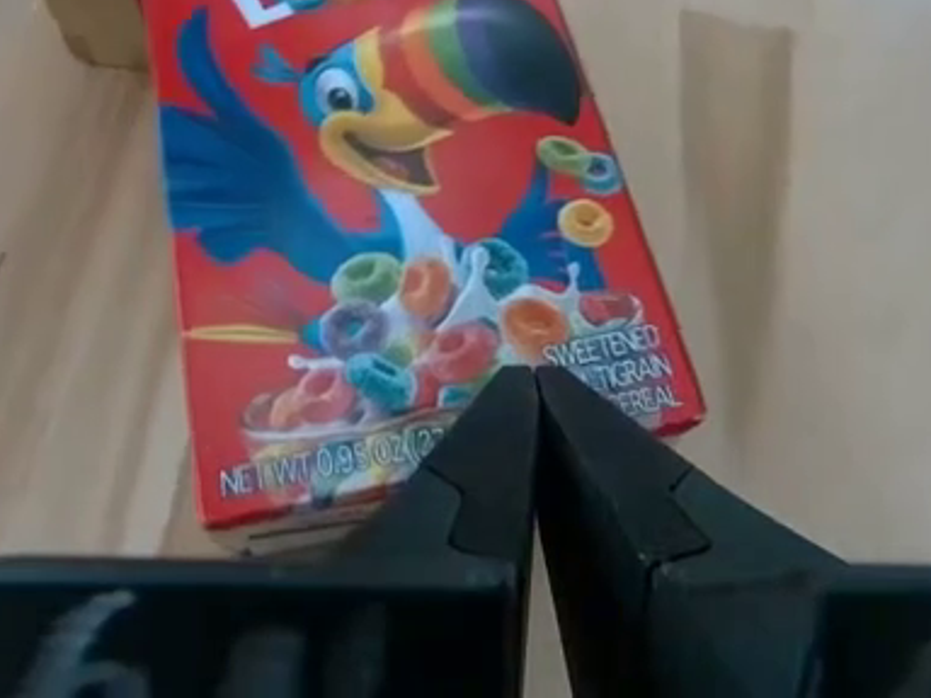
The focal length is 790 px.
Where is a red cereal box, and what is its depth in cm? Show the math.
Pixel: (410, 248)
Edge pixels: (168, 208), (614, 158)
Span in pixels = √((614 - 168)² + (208 - 158)²) = 449 px
True span ≈ 7.4 cm
Distance from the camera = focal length × true span / span in pixels = 790 × 7.4 / 449 = 13.0 cm
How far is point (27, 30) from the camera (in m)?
0.180
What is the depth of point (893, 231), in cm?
18.5
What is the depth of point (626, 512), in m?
0.066
